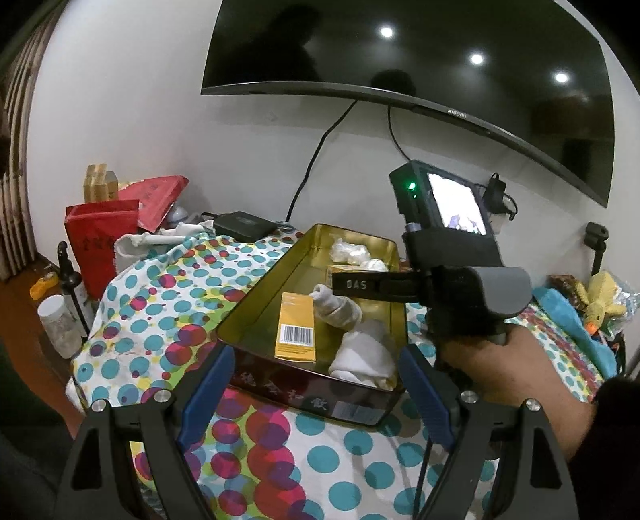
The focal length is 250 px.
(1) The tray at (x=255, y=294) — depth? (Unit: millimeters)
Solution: 247 mm
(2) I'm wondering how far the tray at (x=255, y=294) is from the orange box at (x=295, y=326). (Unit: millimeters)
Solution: 73 mm
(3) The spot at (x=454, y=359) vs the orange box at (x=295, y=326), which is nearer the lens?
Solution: the spot at (x=454, y=359)
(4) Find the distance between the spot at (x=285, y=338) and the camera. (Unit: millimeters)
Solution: 180 mm
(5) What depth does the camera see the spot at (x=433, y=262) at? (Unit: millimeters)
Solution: 135 mm
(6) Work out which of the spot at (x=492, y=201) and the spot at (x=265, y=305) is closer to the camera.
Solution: the spot at (x=265, y=305)
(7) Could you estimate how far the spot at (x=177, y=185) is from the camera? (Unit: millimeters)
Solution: 516 mm
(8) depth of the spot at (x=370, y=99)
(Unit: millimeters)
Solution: 369 mm
